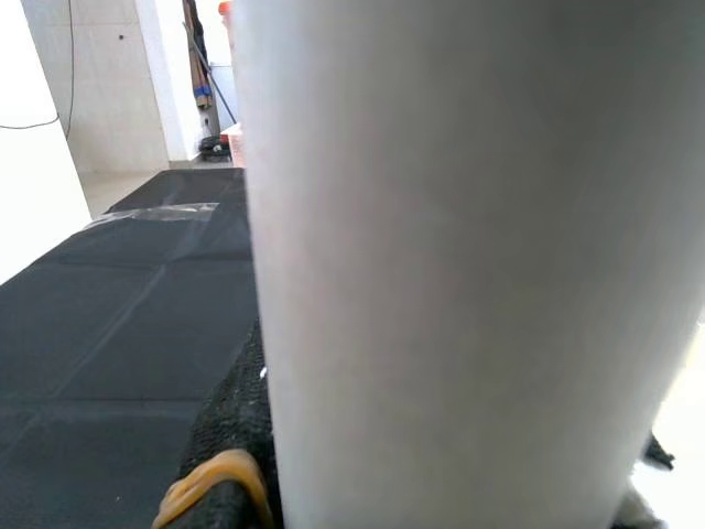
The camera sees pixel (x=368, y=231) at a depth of five centimetres.
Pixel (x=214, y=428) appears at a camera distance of seven centimetres.
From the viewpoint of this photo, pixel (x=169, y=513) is six centimetres away.
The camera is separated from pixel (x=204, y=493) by six centimetres.
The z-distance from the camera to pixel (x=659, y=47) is four centimetres.
